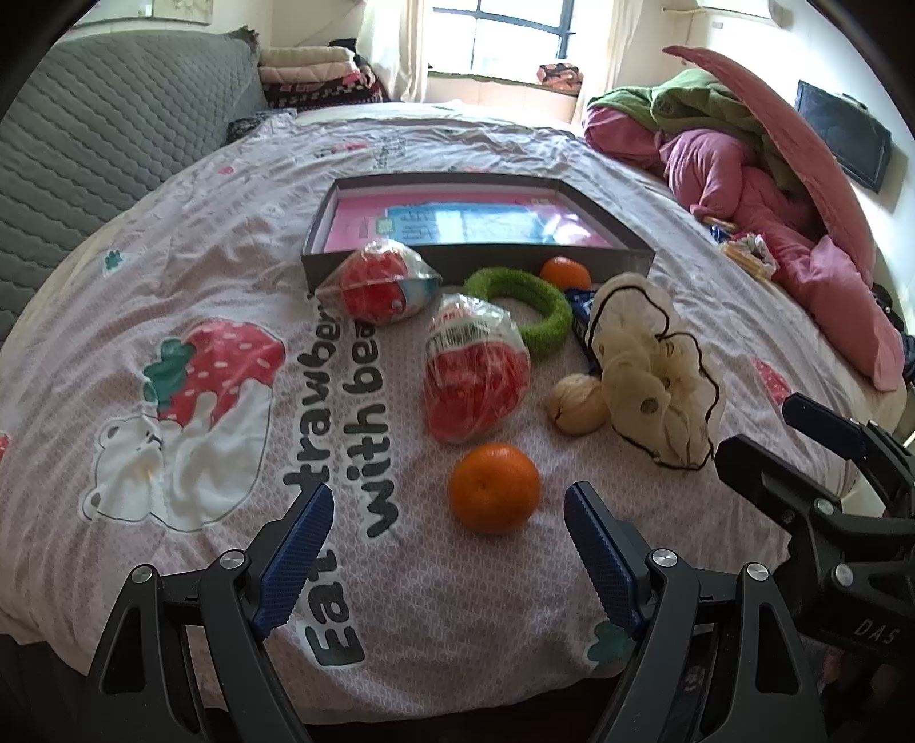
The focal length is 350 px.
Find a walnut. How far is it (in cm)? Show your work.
Location: (577, 404)
Edge pixels: (568, 375), (584, 435)
Span in the image = √((584 − 568)² + (435 − 375)²) = 62 px
Physical span ≈ 3.3 cm
Depth = focal length × physical span / span in the image = 350 × 3.3 / 62 = 18.6 cm
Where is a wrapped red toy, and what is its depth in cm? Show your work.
Location: (474, 374)
Edge pixels: (474, 438), (480, 299)
Span in the image = √((480 − 474)² + (438 − 299)²) = 139 px
Physical span ≈ 6.9 cm
Depth = focal length × physical span / span in the image = 350 × 6.9 / 139 = 17.4 cm
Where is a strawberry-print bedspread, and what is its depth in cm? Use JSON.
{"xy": [171, 274], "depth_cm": 25.7}
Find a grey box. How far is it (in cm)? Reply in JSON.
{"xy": [485, 259], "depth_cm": 25.0}
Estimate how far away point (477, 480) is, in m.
0.14
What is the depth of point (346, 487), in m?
0.15
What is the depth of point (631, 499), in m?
0.15
